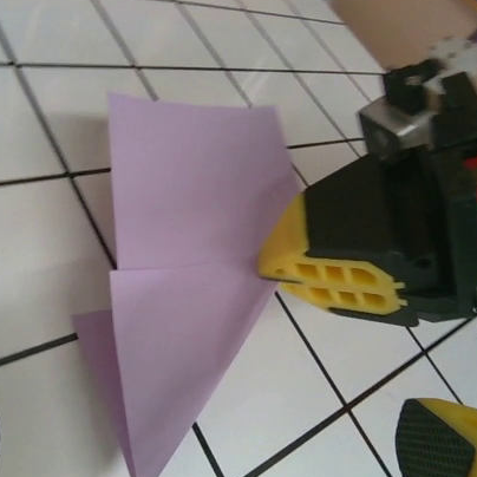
camera-to-folded lavender paper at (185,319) distance: 8.9 inches
